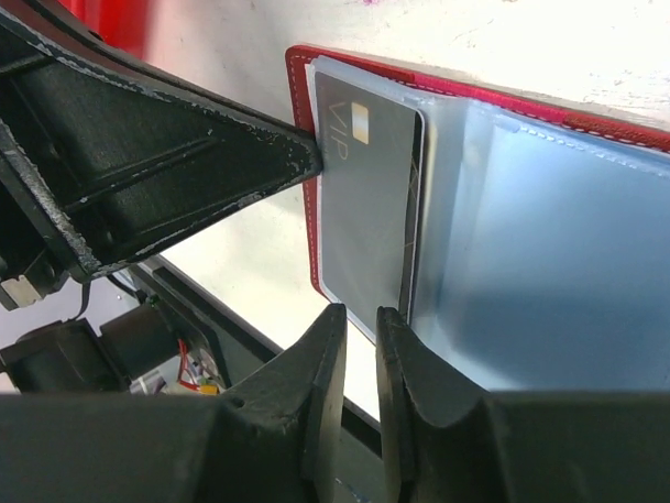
1. How far are the point at (617, 363) and the point at (396, 324) from each other?
[a] 8.8 centimetres [b] 5.3 centimetres
b
2. So is the point at (396, 324) further from the camera than 25 centimetres, would you say?
[a] Yes [b] No
b
3. which one is more distant the point at (354, 383) or the point at (661, 32)
[a] the point at (661, 32) [b] the point at (354, 383)
b
4. Give me the difference in range between the point at (420, 336) and the point at (502, 192), the first being farther.
[a] 4.6 centimetres [b] 2.6 centimetres
a
5. Estimate the distance from the camera to the point at (316, 78).
[a] 9.8 centimetres [b] 15.6 centimetres
b
